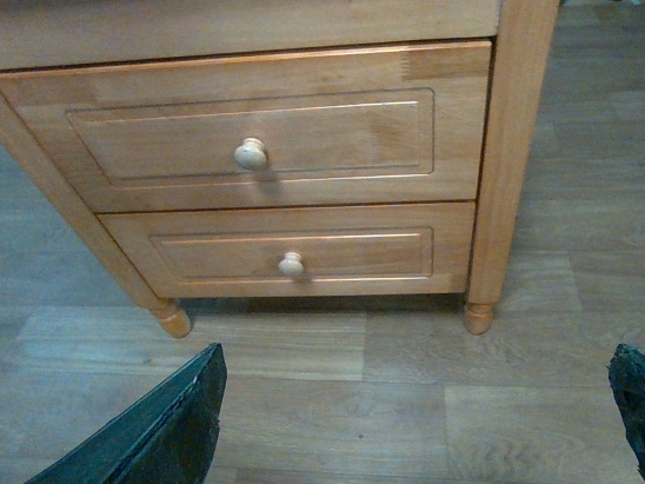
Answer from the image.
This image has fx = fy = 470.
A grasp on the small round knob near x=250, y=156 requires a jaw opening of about 1 in.
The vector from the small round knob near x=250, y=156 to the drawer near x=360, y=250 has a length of 6 in.
